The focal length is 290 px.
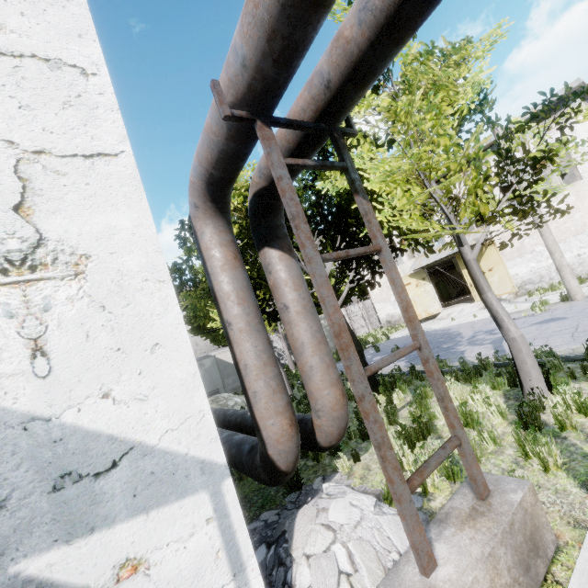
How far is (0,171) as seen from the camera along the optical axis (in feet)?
8.87

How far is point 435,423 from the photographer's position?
20.2 feet

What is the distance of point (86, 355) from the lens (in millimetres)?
2621

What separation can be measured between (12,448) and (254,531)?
388 cm

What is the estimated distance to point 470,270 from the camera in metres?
6.24

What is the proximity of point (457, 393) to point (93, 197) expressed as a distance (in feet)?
24.9

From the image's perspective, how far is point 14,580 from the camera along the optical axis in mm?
2041

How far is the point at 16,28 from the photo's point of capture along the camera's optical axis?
315 cm

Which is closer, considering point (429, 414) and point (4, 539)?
point (4, 539)

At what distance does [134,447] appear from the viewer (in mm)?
2596

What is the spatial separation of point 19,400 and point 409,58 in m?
7.92

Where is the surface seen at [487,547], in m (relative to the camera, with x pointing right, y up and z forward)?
(1.55, -2.03, 2.36)

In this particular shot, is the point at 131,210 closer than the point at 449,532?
No

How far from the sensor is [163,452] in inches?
106

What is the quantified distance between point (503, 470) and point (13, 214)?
21.1ft

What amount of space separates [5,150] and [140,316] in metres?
1.98

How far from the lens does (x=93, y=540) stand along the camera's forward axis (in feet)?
7.53

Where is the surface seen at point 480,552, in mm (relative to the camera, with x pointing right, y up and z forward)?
(1483, -2051, 2332)

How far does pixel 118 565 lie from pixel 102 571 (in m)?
0.10

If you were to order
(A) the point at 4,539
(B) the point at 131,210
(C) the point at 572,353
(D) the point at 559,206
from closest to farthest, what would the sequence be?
(A) the point at 4,539, (B) the point at 131,210, (C) the point at 572,353, (D) the point at 559,206

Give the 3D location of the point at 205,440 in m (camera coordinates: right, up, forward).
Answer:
(-0.87, -1.44, 2.89)

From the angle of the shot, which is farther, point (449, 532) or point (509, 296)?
point (509, 296)

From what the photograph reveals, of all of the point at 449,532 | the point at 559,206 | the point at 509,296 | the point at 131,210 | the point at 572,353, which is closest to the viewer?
the point at 449,532
